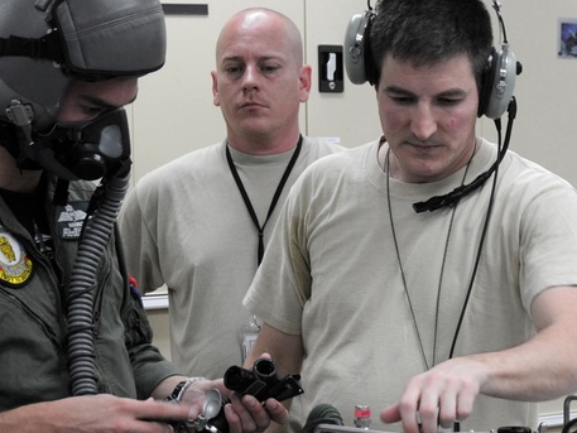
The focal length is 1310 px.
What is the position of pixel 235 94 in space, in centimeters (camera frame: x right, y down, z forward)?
(-12, -27, 295)

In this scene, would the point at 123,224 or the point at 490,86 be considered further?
the point at 123,224

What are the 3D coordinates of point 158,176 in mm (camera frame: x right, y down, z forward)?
(-294, -91, 2964)

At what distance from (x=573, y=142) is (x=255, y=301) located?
2.37 metres

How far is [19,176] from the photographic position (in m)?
1.62

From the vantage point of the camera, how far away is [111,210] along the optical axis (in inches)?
64.6

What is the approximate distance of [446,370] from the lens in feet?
4.58

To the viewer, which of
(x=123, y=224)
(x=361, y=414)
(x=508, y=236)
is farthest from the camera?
(x=123, y=224)

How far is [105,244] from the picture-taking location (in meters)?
1.65

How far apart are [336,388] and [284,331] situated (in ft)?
0.62

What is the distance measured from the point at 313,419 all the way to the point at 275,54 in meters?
1.65

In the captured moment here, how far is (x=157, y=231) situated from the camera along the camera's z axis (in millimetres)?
2938

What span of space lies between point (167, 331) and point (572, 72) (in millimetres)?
1532

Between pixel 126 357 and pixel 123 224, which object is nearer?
pixel 126 357

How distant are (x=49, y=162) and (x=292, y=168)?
143 centimetres

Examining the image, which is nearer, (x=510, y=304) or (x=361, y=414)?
(x=361, y=414)

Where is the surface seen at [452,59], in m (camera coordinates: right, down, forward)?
(0.21, -0.20, 1.70)

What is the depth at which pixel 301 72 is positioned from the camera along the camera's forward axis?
307cm

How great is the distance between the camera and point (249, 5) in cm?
352

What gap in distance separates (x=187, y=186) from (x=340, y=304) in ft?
3.95

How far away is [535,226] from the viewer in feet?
5.50

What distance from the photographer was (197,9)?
3.44 meters

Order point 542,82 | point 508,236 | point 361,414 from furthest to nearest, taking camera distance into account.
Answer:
point 542,82
point 508,236
point 361,414
